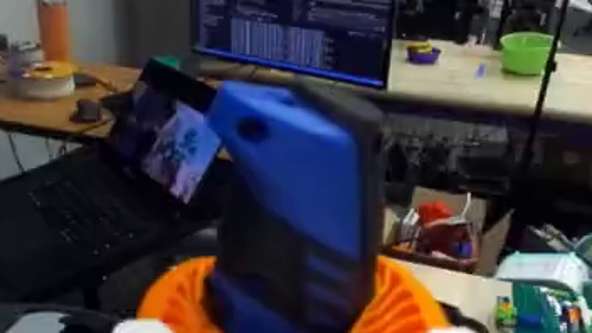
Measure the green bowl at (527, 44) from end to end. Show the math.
True size ≈ 18.5 cm
Edges: (502, 53), (547, 53)
Size in pixels = 547 - 502 = 45 px
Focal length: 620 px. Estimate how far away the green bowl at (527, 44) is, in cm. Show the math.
Depth = focal length · true size / size in pixels = 620 · 18.5 / 45 = 254.9 cm
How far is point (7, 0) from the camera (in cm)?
278.0
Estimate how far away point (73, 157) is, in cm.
116.2
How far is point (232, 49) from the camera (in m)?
1.772
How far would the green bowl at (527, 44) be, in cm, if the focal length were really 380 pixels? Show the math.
Depth = focal length · true size / size in pixels = 380 · 18.5 / 45 = 156.2 cm
